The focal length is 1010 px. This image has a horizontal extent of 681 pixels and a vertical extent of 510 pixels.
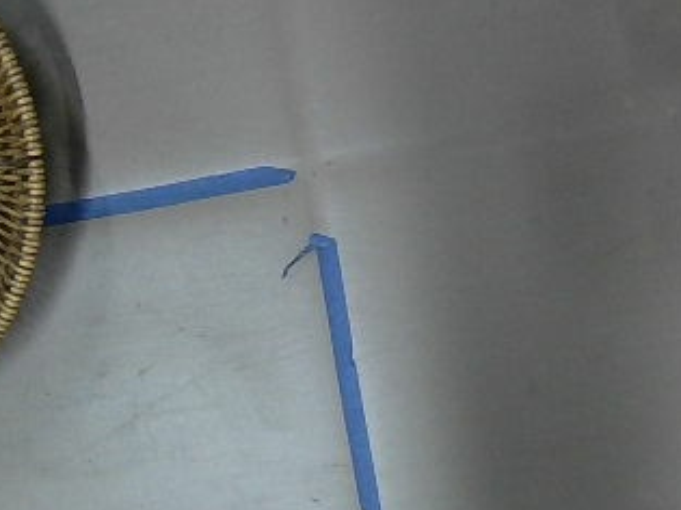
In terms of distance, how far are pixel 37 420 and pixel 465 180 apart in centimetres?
23.9

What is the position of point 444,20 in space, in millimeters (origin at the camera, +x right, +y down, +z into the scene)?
(47, -104, 465)

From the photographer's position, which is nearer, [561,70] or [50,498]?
[561,70]

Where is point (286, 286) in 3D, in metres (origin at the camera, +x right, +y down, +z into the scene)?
(-0.026, 0.015, 0.482)

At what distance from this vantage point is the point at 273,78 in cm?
47.3

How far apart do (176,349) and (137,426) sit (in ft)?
0.146

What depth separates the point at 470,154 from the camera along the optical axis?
1.542ft

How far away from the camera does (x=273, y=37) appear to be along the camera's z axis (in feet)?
1.545

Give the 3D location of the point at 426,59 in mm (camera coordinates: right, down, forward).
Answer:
(39, -88, 467)

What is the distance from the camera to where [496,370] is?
478 mm

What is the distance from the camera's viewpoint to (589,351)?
1.557 ft

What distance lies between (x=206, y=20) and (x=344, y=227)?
0.370 ft

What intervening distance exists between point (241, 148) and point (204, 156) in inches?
0.70

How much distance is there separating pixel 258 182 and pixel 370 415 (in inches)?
4.86

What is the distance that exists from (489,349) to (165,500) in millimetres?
177

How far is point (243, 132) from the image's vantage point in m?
0.476

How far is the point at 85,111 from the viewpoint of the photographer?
48.1 cm

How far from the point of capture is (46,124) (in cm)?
48.2

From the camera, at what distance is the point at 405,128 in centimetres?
47.1

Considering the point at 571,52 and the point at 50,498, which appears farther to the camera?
the point at 50,498
